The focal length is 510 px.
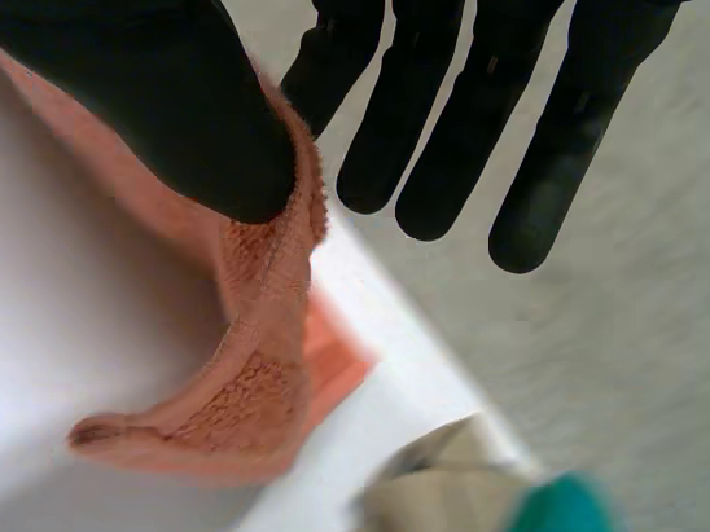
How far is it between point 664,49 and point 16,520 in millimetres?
620

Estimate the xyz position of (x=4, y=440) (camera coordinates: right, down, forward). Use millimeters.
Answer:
(-148, 74, 217)

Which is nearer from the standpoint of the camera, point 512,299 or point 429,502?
point 429,502

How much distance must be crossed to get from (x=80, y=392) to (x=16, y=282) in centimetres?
7.2

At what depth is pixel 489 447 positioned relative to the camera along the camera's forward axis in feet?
1.272

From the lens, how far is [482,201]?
59.7cm

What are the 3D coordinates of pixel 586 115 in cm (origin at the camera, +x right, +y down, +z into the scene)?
(5.3, -3.4, 11.5)

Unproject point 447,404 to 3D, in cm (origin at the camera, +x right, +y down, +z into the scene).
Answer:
(9.7, 14.4, 53.4)

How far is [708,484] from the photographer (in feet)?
1.816

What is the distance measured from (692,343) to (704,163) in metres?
0.188

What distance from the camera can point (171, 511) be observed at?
0.820 ft

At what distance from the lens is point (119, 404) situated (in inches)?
10.56

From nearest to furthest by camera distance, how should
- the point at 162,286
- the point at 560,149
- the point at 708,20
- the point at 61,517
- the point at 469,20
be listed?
the point at 560,149 < the point at 61,517 < the point at 162,286 < the point at 708,20 < the point at 469,20

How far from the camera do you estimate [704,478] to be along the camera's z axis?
0.554 meters

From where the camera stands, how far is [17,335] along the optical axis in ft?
0.832

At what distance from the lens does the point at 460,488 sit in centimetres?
30.1

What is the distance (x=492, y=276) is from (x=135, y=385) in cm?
43.3

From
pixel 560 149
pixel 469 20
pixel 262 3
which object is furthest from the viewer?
pixel 262 3

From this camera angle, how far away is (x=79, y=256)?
0.314m

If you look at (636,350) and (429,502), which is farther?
(636,350)

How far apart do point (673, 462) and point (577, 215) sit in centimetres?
29.6

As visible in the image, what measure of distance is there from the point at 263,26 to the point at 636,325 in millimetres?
595
